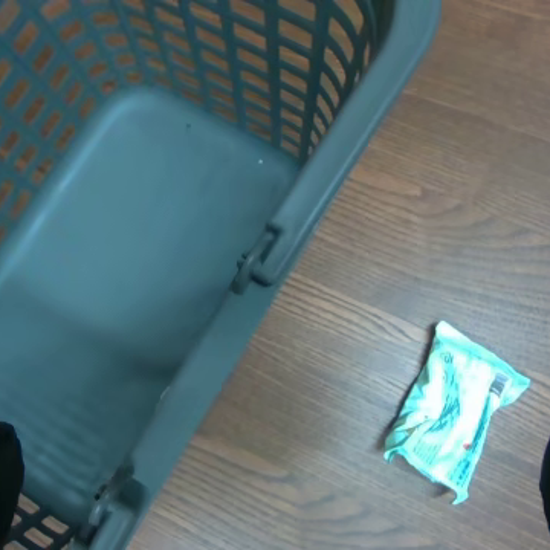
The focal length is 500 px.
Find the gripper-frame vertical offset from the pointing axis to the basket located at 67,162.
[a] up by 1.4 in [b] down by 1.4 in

b

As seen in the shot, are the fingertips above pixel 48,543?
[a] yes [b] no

a

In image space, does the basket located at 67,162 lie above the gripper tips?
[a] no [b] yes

b

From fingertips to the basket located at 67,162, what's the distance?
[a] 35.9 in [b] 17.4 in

b

